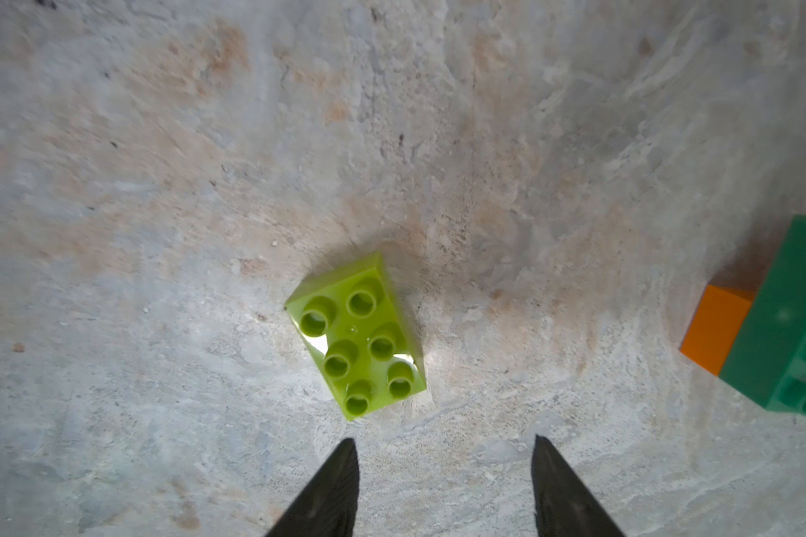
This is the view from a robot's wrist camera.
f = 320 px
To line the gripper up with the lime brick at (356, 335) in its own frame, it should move 2.8 cm to the left and 2.3 cm up.
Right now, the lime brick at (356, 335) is 4.2 cm from the gripper tips.
